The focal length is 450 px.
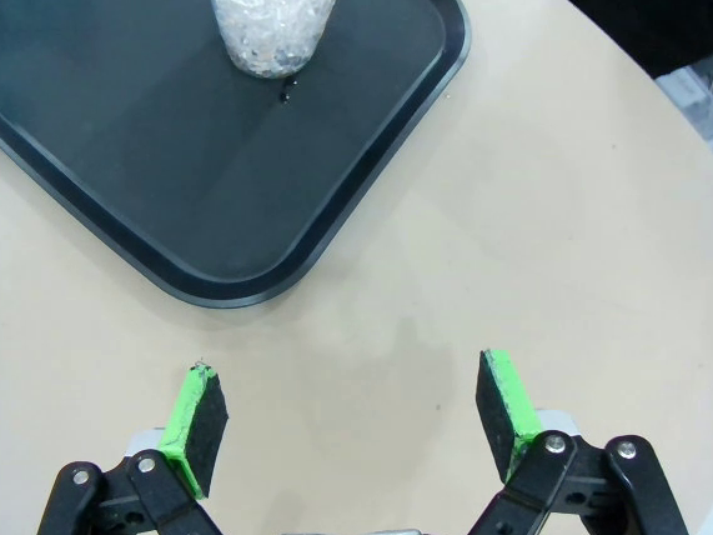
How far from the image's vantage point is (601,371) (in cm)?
27.1

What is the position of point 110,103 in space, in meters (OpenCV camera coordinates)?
(-0.147, -0.098, 0.231)

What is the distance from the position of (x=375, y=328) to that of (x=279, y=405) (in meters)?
0.068

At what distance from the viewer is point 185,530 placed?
2.75 inches

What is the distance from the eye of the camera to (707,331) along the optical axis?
29.4 cm

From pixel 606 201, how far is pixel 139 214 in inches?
11.95

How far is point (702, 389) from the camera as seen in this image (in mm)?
286

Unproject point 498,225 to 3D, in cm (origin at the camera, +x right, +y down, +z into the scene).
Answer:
(8.8, -2.6, 27.0)

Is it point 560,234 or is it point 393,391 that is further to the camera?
point 560,234

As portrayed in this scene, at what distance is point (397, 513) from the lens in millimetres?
235

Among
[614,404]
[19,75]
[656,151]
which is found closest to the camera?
[19,75]

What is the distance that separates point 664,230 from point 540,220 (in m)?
0.123

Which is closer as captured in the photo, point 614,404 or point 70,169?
point 70,169

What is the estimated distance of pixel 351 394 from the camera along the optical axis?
0.242 m

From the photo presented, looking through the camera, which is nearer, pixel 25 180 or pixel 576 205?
pixel 25 180

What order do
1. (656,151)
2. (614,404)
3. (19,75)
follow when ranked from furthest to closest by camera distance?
(656,151) > (614,404) > (19,75)

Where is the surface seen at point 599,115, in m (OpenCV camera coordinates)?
(0.185, -0.116, 0.297)

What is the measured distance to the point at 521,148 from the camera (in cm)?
28.0

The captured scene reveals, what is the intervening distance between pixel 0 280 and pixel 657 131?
494 mm

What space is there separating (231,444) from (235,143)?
6.55 inches

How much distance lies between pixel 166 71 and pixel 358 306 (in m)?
0.181

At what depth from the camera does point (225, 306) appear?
0.732ft

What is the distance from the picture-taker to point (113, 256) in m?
0.231
